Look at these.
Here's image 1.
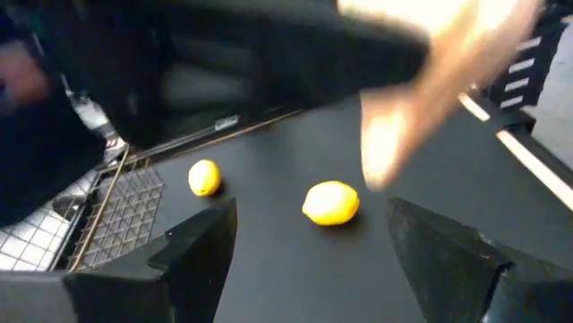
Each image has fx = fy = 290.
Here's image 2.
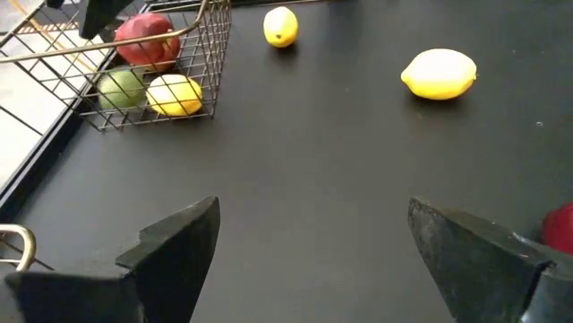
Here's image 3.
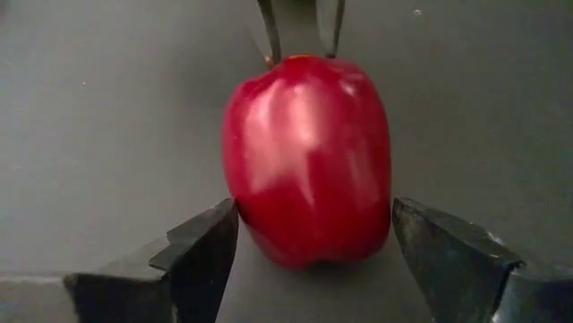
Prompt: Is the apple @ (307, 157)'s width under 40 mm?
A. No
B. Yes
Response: A

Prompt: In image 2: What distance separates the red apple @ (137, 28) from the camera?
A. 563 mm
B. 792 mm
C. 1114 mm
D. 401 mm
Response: D

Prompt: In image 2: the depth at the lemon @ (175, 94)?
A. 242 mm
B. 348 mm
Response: B

